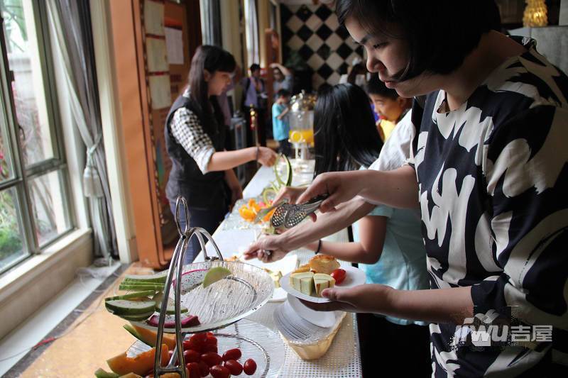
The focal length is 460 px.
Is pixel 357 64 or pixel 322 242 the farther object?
pixel 357 64

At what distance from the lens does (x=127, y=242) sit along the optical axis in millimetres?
3258

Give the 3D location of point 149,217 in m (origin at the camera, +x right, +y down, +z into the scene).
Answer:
(-0.93, 0.20, 3.15)

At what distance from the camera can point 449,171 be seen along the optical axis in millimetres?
783

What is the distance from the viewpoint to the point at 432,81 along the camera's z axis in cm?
78

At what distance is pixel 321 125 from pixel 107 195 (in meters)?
1.90

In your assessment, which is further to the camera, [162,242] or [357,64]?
[357,64]

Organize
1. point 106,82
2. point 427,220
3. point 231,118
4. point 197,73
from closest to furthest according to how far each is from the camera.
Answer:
point 427,220 → point 197,73 → point 106,82 → point 231,118

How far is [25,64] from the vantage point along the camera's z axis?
2.69 meters

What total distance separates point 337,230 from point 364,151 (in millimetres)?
438

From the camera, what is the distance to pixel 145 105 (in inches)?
117

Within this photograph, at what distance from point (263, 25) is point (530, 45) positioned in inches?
305

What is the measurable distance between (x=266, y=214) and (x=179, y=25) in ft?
9.25

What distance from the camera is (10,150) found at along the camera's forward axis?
8.11 ft

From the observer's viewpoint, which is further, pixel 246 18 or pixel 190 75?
pixel 246 18

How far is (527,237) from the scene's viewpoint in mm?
622

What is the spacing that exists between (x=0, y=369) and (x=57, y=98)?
5.47ft

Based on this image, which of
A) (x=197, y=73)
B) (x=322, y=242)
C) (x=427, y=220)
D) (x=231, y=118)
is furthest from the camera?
(x=231, y=118)

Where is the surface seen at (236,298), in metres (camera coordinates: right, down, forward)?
(-0.09, 0.21, 0.88)

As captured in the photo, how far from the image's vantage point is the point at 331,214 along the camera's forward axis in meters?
1.50

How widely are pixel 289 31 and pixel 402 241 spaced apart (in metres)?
9.62

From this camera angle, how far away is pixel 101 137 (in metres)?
3.08

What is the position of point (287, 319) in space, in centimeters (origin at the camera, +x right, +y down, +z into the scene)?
(1, 31, 110)
